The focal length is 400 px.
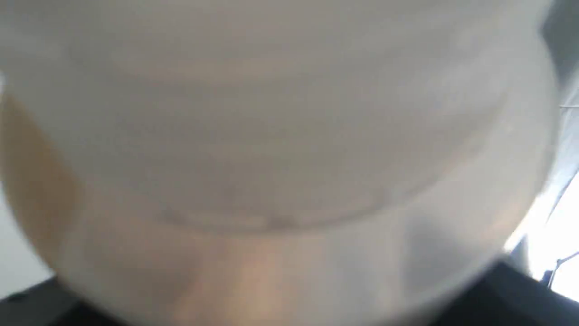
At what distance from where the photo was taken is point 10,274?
0.805 ft

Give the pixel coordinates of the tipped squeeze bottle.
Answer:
[280,135]
